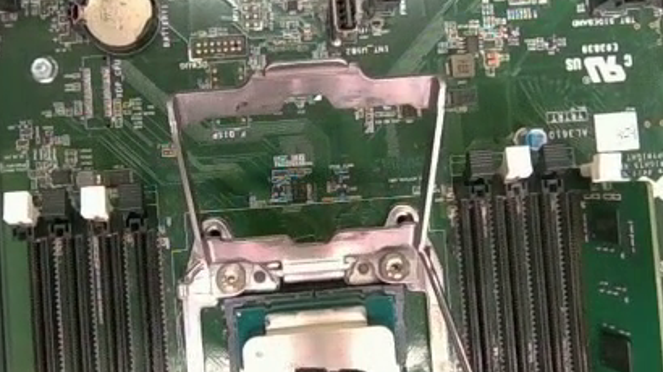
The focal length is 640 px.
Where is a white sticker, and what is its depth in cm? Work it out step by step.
Position in the image: (615, 128)
Endpoints: (596, 134), (638, 130)
Apparent size = √((638 − 596)² + (134 − 130)²) = 42 px
Actual size ≈ 1.3 cm
Depth = focal length × actual size / apparent size = 640 × 1.3 / 42 = 19.8 cm
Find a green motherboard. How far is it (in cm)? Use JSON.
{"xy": [594, 83], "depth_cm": 19.2}
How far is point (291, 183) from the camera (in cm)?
18.8
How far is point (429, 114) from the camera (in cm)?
18.9
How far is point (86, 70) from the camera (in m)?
0.189
